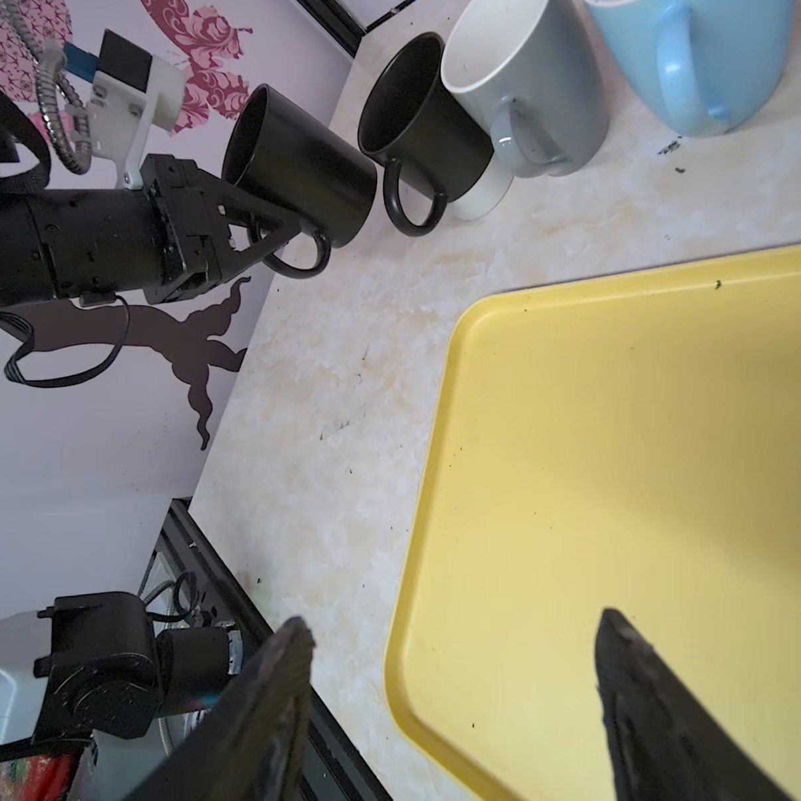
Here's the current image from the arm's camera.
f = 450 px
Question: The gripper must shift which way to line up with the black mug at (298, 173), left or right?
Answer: left

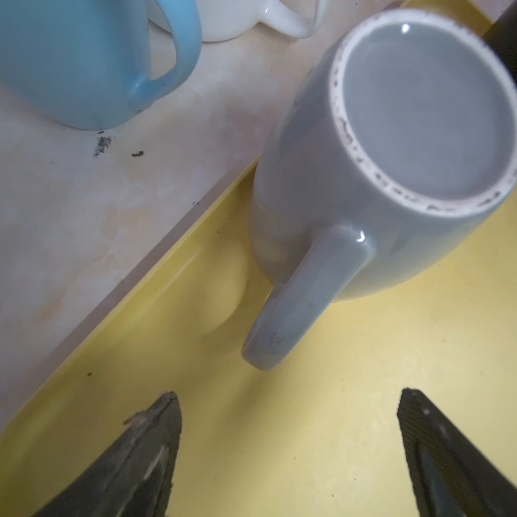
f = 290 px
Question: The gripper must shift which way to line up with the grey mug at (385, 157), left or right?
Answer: right

